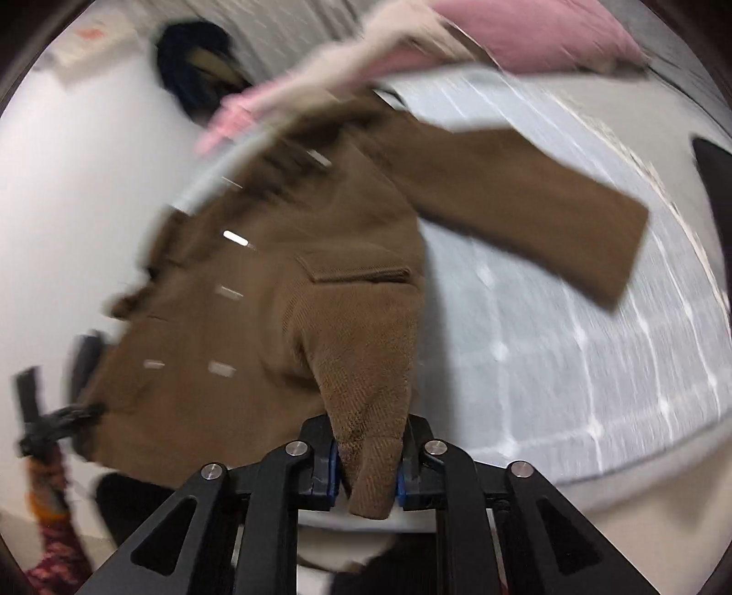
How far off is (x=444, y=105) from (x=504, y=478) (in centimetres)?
64.4

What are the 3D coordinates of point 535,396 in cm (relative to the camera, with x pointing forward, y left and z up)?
(20.2, -14.2, -6.8)

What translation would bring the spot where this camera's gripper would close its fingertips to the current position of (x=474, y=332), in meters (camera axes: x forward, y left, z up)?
(0.116, -0.097, 0.022)

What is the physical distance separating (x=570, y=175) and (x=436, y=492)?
390 mm

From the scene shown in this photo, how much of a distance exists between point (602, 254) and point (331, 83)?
0.945 metres

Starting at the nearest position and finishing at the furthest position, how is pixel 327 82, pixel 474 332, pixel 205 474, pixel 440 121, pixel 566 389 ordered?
pixel 205 474 < pixel 566 389 < pixel 474 332 < pixel 440 121 < pixel 327 82

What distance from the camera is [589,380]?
0.607 feet

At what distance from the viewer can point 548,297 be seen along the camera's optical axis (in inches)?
8.96

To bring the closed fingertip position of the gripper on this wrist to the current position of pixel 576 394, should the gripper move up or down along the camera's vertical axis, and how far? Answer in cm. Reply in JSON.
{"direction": "down", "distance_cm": 3.0}

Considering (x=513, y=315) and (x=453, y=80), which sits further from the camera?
(x=453, y=80)

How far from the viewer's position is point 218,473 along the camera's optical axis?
62mm

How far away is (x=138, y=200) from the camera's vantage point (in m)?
1.152

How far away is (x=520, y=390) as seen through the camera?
0.209m

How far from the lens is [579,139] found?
0.947ft

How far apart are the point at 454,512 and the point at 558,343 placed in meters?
0.218

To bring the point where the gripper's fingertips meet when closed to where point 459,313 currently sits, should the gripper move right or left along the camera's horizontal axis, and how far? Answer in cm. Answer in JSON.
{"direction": "right", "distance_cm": 8.6}

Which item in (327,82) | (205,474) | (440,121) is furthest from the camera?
(327,82)

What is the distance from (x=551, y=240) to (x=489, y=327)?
0.375 ft

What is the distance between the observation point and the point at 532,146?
0.293 meters

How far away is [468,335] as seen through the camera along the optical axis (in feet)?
0.809

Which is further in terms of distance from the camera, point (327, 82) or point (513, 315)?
point (327, 82)

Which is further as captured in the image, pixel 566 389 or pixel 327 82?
pixel 327 82

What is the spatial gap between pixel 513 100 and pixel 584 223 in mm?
390

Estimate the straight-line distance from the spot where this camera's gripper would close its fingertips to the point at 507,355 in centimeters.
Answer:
15.5

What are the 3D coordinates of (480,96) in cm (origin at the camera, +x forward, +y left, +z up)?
(43.5, -24.4, 47.6)

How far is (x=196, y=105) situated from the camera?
135.6cm

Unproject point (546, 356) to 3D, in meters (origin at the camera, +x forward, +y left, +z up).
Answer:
(0.210, -0.156, -0.035)
